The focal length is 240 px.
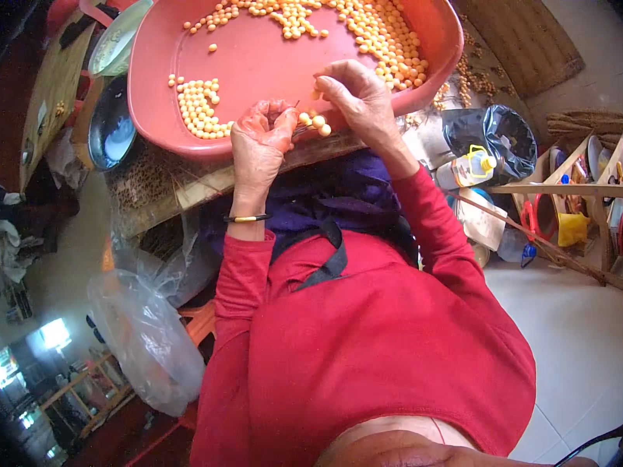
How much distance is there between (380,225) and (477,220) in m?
0.444

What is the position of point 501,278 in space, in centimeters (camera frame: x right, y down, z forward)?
(51.4, 12.2, 48.9)

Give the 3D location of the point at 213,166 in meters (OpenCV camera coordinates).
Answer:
(-0.158, -0.107, 0.352)

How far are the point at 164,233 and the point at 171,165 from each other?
0.422 meters

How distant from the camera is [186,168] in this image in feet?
1.170

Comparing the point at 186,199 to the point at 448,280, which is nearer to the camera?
the point at 448,280

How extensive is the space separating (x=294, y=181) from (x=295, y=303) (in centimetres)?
24.0

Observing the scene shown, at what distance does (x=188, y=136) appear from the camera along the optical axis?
32.7 cm

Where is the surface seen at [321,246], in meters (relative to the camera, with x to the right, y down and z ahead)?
(0.015, 0.019, 0.347)

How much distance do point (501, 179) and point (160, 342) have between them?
1119 millimetres

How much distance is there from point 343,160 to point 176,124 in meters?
0.292

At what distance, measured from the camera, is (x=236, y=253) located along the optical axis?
0.290m

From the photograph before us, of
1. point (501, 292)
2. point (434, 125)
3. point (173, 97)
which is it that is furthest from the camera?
point (434, 125)

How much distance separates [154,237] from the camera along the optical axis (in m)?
0.660

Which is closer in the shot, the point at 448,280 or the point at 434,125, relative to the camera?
the point at 448,280

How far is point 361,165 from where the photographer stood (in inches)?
15.28

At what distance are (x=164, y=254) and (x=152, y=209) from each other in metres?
0.354

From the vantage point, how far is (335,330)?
217 mm

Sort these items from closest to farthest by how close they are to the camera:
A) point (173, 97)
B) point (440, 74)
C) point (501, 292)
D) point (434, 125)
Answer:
point (440, 74)
point (173, 97)
point (501, 292)
point (434, 125)

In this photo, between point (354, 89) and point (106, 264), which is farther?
point (106, 264)

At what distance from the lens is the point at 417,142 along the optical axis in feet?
2.496

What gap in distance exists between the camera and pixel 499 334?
0.160m

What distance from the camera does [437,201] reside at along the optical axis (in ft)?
0.952
